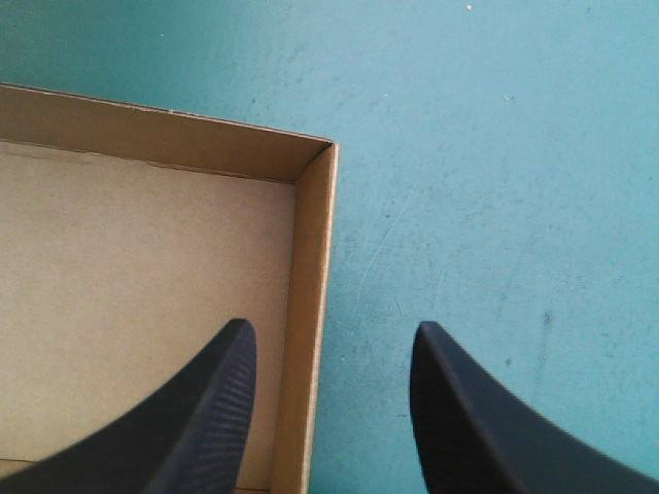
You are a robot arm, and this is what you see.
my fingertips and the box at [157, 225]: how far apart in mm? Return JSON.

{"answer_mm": 208}

